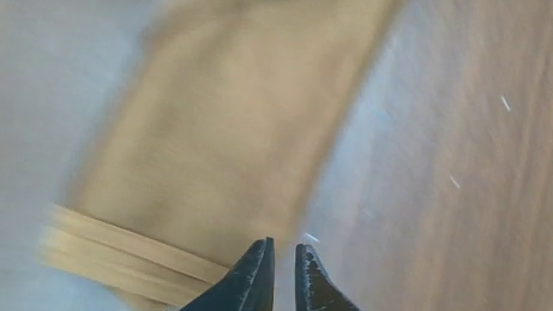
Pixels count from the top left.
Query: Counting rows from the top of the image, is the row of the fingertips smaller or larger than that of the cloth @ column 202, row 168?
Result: The row number is larger for the fingertips.
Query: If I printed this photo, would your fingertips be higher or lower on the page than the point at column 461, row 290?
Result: In the photo, the fingertips appear higher than the point at column 461, row 290.
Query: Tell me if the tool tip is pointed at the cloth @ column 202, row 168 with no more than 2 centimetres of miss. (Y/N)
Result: N.
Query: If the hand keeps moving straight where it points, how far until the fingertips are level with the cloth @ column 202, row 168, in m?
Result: The approach depth from the fingertips to the cloth @ column 202, row 168 is about 0.059 metres.
